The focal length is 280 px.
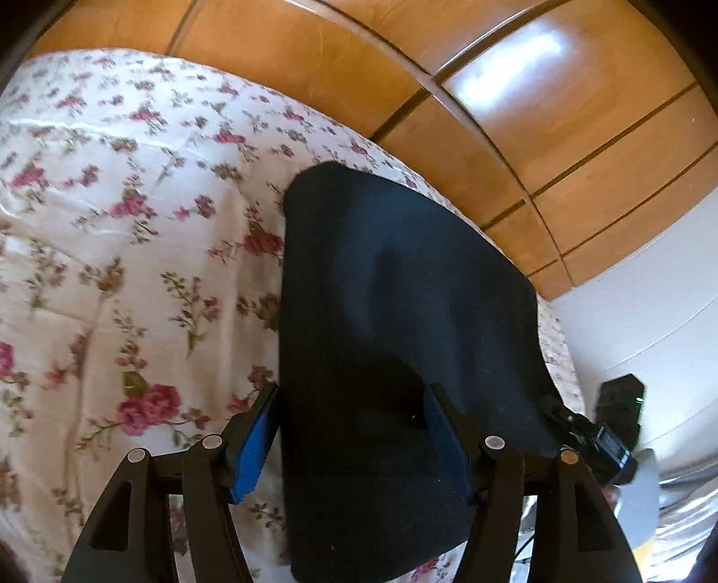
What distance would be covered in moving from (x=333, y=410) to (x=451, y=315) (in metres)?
0.115

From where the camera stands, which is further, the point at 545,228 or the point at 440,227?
the point at 545,228

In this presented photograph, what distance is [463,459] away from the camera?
0.235 ft

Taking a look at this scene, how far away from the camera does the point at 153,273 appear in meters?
0.122

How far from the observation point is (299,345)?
13.2 centimetres

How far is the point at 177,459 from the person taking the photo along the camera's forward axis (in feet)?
0.219

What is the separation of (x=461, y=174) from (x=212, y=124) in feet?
1.645

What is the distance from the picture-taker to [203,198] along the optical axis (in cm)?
16.1

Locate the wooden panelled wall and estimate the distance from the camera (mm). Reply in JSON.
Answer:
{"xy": [516, 112], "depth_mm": 362}

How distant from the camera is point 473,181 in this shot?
53.0 centimetres

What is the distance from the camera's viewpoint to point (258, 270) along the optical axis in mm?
168

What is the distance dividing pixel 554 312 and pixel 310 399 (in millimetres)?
1341

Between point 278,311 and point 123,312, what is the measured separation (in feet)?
0.302

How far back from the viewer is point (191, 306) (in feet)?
0.428

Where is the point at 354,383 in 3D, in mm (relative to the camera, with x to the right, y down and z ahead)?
(1, 34, 128)

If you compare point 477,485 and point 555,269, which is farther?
point 555,269

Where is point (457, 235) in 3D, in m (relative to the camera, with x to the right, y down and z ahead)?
(0.091, -0.066, 0.223)

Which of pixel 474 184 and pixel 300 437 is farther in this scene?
pixel 474 184

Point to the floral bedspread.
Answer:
[111,251]
